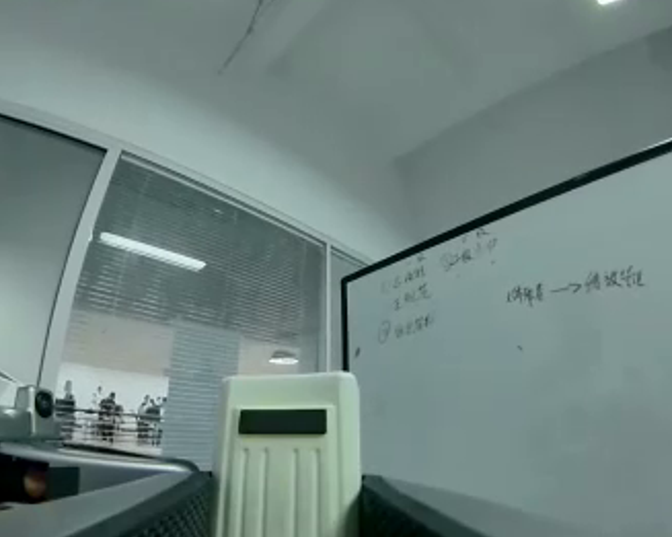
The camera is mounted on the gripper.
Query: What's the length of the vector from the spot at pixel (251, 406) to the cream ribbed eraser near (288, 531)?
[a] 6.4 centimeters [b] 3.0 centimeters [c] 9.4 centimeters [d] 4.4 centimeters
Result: [d]
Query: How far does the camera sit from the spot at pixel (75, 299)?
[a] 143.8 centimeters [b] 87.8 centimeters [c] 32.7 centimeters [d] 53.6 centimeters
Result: [b]
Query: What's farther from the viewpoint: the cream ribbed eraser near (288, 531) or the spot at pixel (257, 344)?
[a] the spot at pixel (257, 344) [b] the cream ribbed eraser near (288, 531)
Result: [a]
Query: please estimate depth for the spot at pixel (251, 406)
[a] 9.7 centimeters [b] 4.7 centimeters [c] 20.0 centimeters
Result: [a]
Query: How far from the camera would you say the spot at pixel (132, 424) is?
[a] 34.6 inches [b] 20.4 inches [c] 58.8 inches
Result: [a]
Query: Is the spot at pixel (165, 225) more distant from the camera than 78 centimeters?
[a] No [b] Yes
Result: [b]
